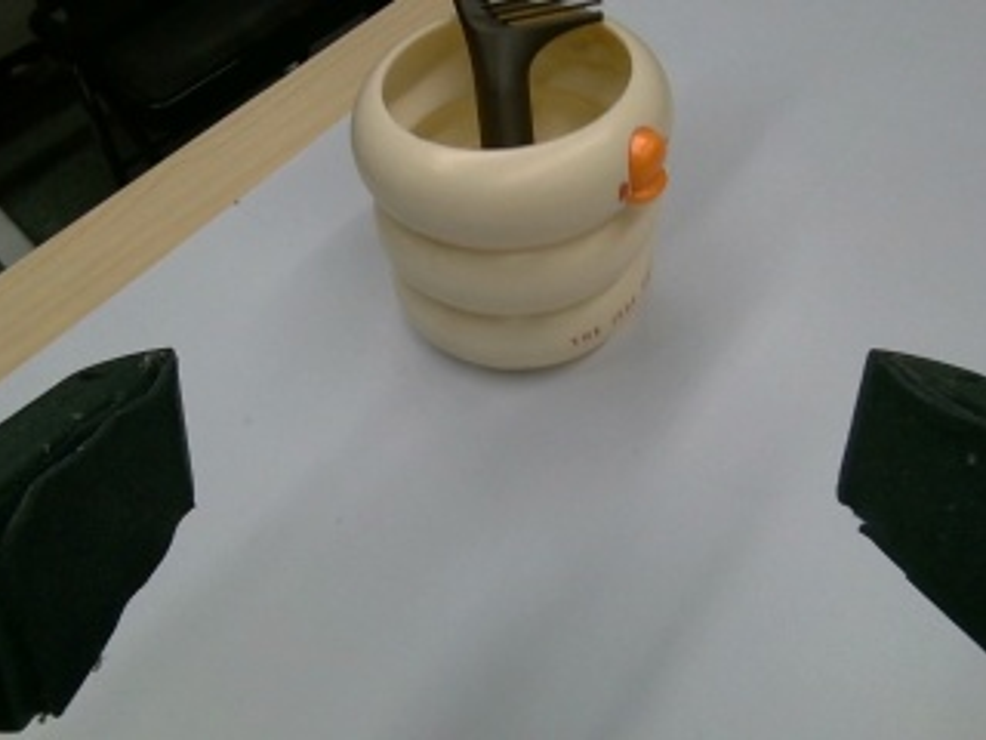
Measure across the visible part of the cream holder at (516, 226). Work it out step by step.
Actual size: about 8.7 cm
Edges: (371, 194), (657, 194)
Apparent size = 657 - 371 = 286 px
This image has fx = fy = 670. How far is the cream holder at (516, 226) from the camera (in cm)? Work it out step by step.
Depth = focal length * actual size / apparent size = 670 * 8.7 / 286 = 20.4 cm
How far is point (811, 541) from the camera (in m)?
0.211
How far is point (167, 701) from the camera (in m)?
0.205
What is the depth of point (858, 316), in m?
0.257
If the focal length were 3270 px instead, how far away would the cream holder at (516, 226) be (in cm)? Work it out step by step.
Depth = focal length * actual size / apparent size = 3270 * 8.7 / 286 = 99.5 cm
